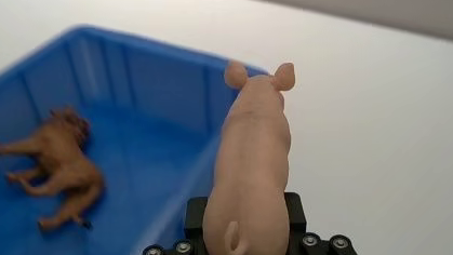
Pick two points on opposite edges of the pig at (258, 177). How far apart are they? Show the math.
Physical span ≈ 2.7 cm
Edges: (215, 176), (287, 179)
Span in the image = √((287 - 215)² + (179 - 176)²) = 72 px
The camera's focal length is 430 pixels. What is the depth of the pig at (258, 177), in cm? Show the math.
Distance from the camera = focal length × physical span / span in the image = 430 × 2.7 / 72 = 16.1 cm
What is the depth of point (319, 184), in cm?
31.2
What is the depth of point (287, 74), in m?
0.188
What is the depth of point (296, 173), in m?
0.320
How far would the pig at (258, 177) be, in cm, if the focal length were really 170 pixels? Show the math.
Distance from the camera = focal length × physical span / span in the image = 170 × 2.7 / 72 = 6.4 cm
